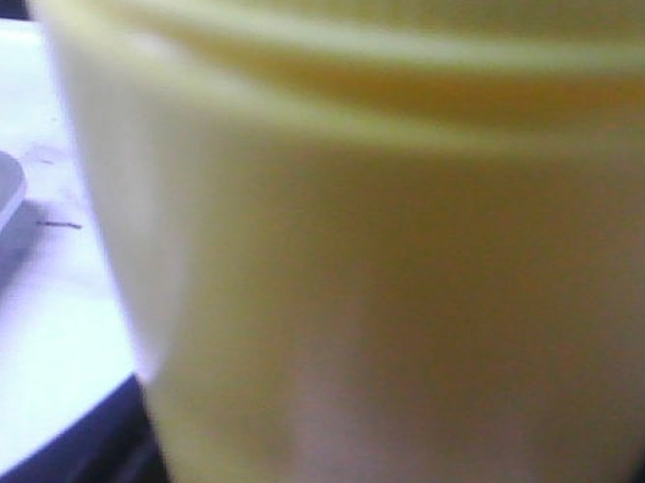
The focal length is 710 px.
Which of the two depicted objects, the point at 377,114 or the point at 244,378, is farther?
the point at 377,114

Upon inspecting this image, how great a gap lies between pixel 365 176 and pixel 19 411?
0.453ft

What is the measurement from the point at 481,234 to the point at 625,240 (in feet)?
0.148

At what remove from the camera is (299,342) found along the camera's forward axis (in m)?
0.075

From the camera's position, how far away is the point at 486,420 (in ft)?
0.247

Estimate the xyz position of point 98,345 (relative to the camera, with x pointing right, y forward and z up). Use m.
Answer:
(-0.060, 0.200, -0.028)

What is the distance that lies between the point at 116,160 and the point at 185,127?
4.0cm

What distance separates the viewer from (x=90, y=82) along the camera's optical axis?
194 millimetres

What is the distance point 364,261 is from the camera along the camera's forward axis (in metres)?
0.075

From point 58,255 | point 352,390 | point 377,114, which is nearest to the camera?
point 352,390

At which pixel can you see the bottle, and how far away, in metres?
[407,209], 0.079 metres

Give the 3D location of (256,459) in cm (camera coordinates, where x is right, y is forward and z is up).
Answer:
(-0.7, 8.1, -2.4)

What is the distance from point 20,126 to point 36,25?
3.07 inches

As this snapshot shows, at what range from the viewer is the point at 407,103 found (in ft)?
0.353

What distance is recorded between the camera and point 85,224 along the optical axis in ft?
0.777

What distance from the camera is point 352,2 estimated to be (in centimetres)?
12.6

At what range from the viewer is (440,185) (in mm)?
82

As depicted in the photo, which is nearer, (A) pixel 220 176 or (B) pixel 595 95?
(A) pixel 220 176
